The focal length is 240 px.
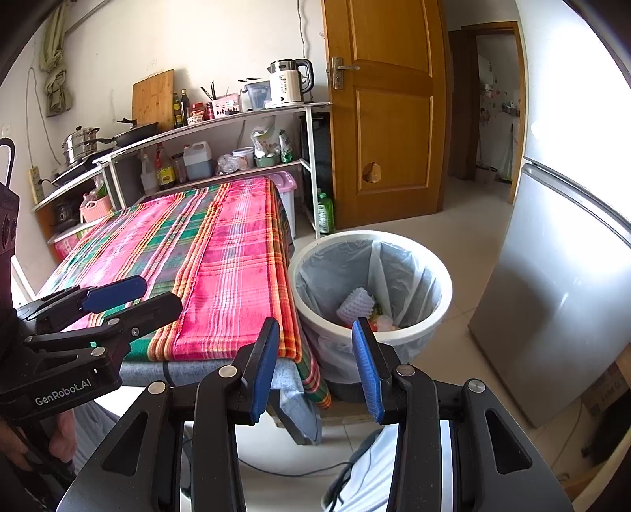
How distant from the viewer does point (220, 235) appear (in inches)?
14.90

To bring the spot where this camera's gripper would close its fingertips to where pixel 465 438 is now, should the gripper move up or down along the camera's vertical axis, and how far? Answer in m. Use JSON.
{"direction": "down", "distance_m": 0.017}

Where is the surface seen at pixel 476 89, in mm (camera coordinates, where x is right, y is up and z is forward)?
(1912, 2067, 1788)

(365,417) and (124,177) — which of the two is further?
(124,177)

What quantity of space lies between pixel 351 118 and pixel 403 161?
42.1 cm

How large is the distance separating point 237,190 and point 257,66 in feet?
3.773

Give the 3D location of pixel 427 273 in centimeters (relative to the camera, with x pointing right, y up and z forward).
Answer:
(18.8, -1.5, 37.3)

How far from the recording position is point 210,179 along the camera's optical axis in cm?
124.1

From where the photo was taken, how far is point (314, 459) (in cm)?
47.1

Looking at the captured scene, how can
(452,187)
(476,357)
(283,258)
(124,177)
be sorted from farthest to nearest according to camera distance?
(452,187)
(124,177)
(476,357)
(283,258)

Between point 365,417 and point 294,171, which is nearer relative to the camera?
point 365,417

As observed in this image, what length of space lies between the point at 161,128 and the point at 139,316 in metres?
1.483

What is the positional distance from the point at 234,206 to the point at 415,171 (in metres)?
1.251

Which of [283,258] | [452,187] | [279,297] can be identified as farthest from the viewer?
[452,187]

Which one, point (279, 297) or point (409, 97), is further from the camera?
point (409, 97)

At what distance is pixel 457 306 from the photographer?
859 mm

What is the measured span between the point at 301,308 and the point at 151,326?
0.648 feet

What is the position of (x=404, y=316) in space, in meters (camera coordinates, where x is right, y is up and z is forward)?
(0.173, -0.098, 0.435)

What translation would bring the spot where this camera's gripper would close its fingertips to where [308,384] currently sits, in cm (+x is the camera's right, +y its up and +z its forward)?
(-0.7, -9.2, 10.8)

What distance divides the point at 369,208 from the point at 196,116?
1.145m

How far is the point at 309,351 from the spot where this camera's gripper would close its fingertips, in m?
0.129

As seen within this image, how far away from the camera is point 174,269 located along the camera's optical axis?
1.004 ft

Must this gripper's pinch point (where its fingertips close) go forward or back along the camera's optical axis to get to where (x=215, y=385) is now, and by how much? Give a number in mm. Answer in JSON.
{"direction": "back", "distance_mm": 62}

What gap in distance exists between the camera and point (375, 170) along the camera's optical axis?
1.268 meters

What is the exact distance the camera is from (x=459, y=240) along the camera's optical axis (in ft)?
4.184

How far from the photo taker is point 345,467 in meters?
0.415

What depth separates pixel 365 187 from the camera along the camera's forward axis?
1313 mm
